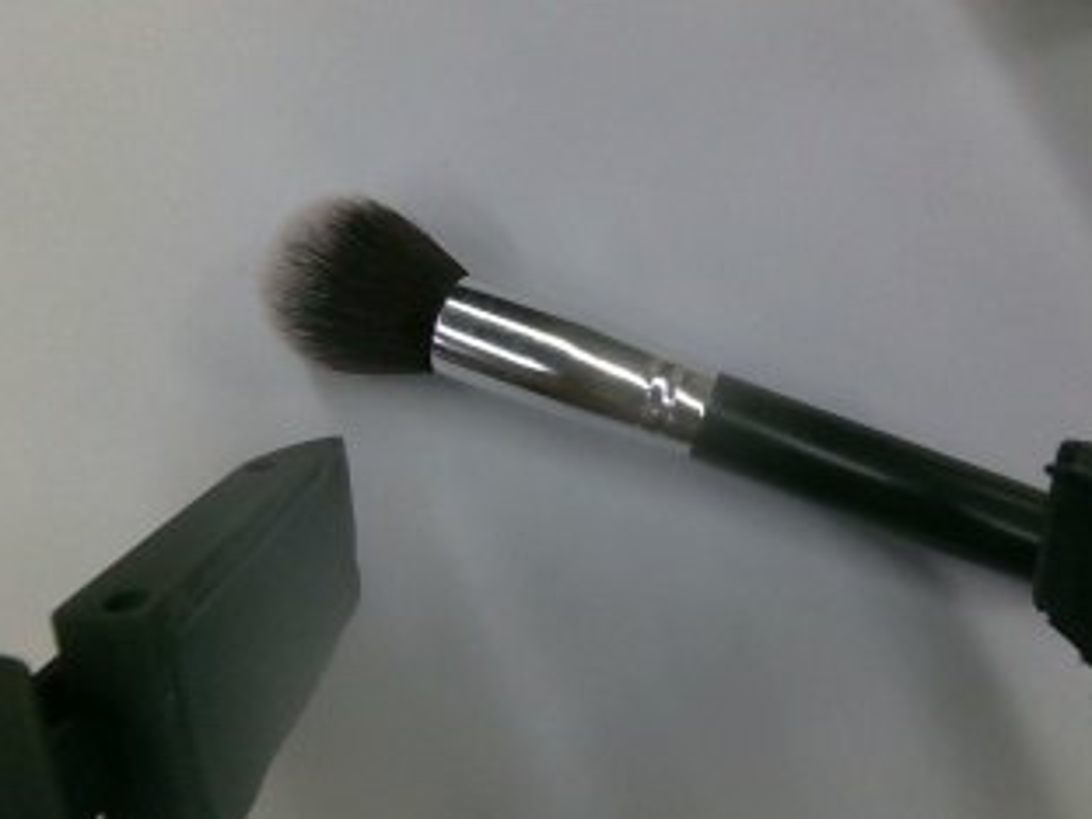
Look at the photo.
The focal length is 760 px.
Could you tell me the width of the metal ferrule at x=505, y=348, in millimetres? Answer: Around 15 mm, I'd say.
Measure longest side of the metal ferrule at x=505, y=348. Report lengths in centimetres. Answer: I'd say 5 cm.
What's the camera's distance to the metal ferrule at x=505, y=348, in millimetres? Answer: 138 mm.
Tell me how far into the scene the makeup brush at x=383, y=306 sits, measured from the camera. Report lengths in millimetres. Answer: Looks like 136 mm.
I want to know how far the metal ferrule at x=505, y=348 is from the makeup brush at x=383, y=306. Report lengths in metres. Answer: About 0.02 m, straight-line.
